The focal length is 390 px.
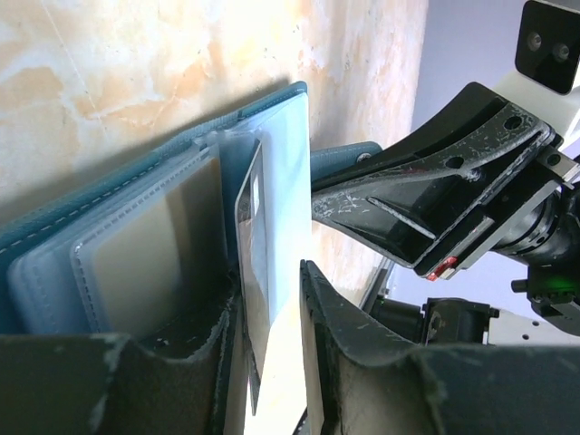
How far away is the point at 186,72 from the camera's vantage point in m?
0.11

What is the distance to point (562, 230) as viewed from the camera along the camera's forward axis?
25.6 cm

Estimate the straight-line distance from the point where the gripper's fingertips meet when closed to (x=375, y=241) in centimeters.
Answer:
9.1

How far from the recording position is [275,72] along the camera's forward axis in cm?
16.5

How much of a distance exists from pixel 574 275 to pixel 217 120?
0.28 meters

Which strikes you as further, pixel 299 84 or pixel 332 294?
pixel 299 84

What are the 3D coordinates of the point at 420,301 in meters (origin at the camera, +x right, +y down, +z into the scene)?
(0.282, 0.181, 0.854)

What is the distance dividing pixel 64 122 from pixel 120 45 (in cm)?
2.4

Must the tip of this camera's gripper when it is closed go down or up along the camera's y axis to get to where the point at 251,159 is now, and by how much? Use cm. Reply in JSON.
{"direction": "up", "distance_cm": 3.8}

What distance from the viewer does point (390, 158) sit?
20.8 cm

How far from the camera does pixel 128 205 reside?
0.273 feet

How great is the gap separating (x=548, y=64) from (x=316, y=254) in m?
0.17

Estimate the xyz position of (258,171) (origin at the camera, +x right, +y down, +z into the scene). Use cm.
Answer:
(-1.1, -1.5, 13.2)

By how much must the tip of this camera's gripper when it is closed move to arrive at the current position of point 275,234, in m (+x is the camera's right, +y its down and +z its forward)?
(0.000, -0.013, 0.008)

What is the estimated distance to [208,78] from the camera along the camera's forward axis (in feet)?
0.40

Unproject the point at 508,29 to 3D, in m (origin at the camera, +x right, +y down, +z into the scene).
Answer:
(0.356, -0.307, 0.645)

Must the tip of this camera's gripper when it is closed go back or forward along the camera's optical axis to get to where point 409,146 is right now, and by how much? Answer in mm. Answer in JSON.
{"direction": "forward", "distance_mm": 63}

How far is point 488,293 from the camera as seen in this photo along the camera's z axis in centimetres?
79.9

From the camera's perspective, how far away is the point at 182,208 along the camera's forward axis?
0.10 meters

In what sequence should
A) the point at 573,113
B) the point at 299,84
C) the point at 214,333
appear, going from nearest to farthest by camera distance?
1. the point at 214,333
2. the point at 299,84
3. the point at 573,113

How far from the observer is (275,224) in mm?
156

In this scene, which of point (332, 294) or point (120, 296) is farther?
point (332, 294)

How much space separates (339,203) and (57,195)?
14.5 cm

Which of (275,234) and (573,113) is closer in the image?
(275,234)

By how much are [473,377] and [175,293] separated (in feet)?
0.29

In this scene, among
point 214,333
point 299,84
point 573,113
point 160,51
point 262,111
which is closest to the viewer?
point 214,333
